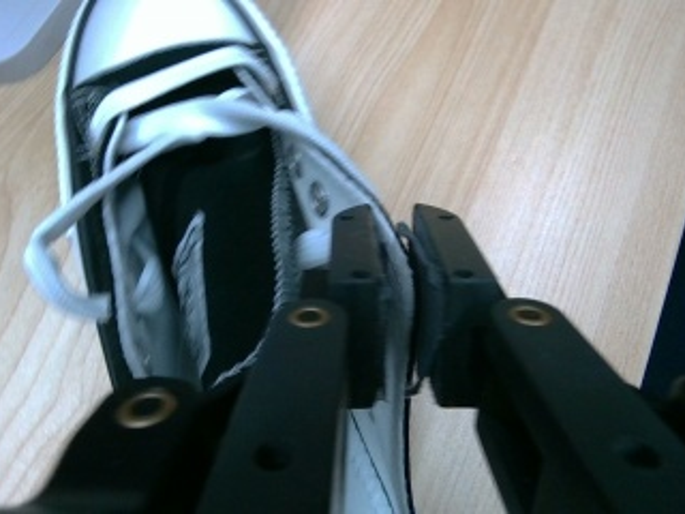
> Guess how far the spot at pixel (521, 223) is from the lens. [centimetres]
18.7 centimetres
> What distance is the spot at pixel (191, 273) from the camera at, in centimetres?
14.4 centimetres
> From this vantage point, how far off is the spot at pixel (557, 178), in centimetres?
19.1 centimetres
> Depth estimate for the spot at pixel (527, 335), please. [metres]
0.070 metres
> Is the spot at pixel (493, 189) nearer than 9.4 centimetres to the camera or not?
no
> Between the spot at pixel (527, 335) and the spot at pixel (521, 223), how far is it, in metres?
0.127 metres
